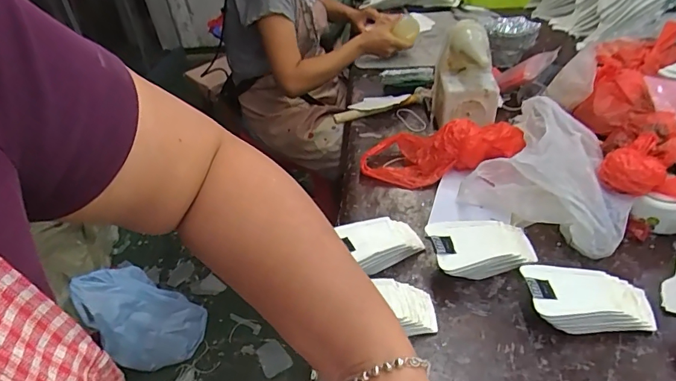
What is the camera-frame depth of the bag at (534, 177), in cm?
71.0
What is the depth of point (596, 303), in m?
0.553
